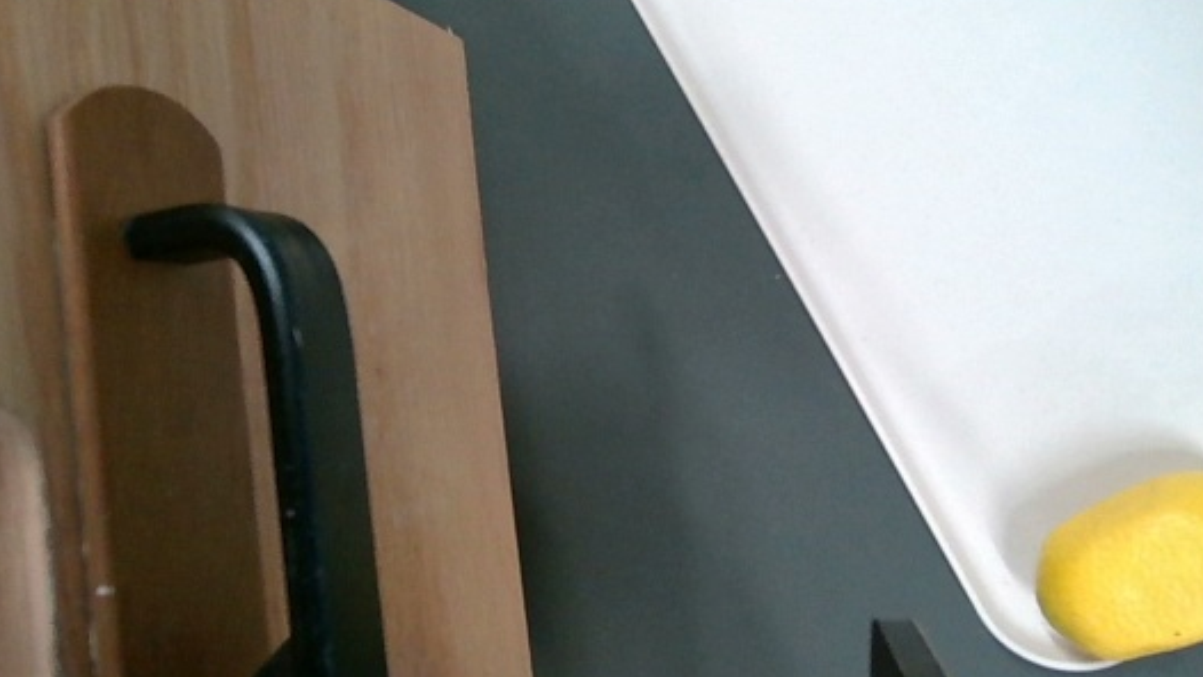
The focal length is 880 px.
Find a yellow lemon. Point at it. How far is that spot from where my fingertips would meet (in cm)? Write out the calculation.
Where the fingertips would meet: pixel (602, 635), depth ≈ 15.5 cm
Yellow lemon: pixel (1174, 561), depth ≈ 28.7 cm
Forward = object depth - fingertip depth = 28.7 - 15.5 = 13.2 cm
Right of the fingertips ≈ 17.9 cm
Down from the fingertips ≈ 2.2 cm
Total distance = √(forward² + right² + down²) = √(13.2² + 17.9² + 2.2²) = 22.3 cm
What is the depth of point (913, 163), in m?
0.354
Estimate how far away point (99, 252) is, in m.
0.139
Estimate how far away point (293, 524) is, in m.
0.120
